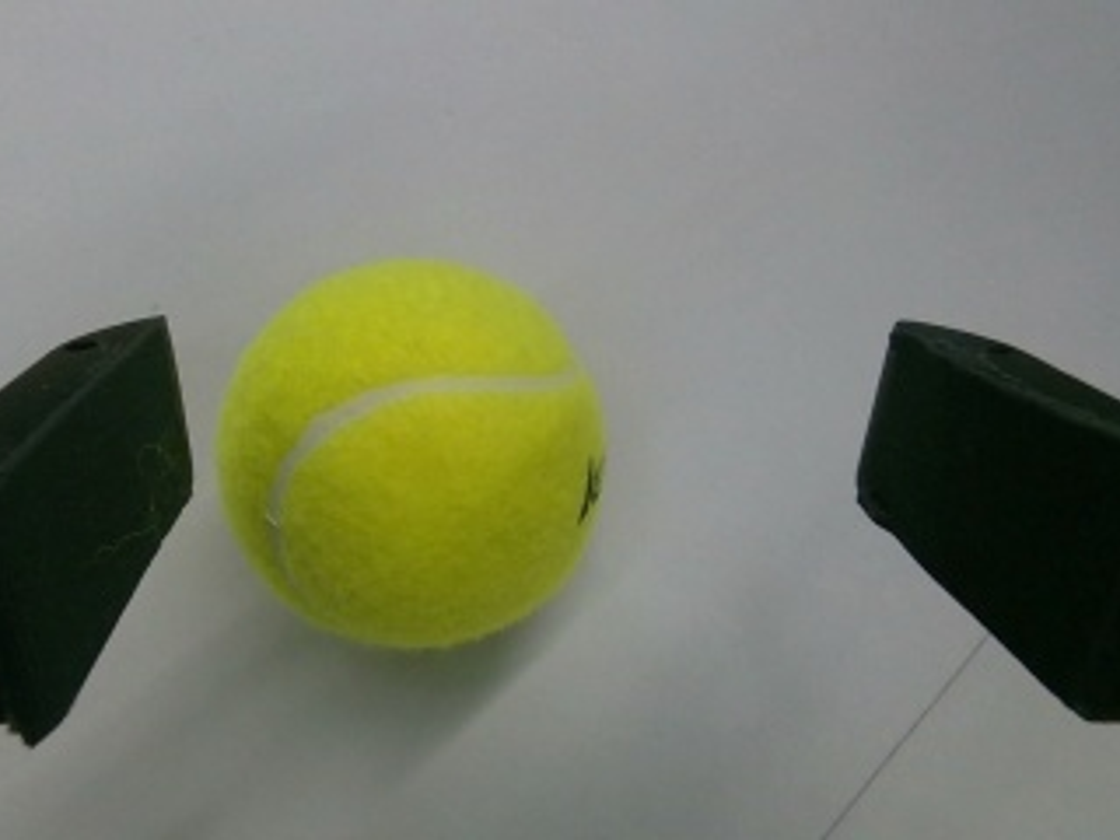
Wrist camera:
What gripper opening do I need for the yellow-green tennis ball (inches)?

Roughly 2.4 inches.

